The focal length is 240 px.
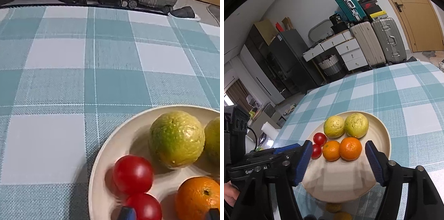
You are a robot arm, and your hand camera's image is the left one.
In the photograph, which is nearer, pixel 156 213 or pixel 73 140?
pixel 156 213

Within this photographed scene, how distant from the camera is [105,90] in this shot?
271 mm

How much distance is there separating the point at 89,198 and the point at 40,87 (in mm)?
153

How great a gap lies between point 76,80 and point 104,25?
15.0 cm

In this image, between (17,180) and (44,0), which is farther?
(44,0)

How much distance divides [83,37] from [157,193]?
0.827 ft

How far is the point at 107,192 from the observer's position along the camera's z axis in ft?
0.578

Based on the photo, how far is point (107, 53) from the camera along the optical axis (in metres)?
0.323

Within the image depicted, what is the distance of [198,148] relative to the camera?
179mm

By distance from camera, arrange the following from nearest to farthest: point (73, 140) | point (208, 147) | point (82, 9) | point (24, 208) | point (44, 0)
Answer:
point (24, 208)
point (208, 147)
point (73, 140)
point (82, 9)
point (44, 0)

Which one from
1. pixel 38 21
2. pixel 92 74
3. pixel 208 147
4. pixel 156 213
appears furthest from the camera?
pixel 38 21

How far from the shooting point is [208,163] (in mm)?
209

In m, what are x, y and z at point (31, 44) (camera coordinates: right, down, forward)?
(-0.114, -0.095, 0.324)

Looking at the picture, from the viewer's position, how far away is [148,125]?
21.7cm

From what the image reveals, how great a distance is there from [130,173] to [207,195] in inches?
2.26

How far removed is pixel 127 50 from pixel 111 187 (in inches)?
8.36

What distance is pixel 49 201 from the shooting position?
178 millimetres

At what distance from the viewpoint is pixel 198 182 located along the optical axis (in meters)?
0.161

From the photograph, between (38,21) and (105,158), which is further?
(38,21)

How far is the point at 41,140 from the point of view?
0.216 m

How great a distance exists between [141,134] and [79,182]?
0.068 m

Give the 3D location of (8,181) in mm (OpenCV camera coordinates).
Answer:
(-88, 55, 185)

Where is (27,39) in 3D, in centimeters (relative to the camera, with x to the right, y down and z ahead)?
(-12.4, -10.4, 33.1)
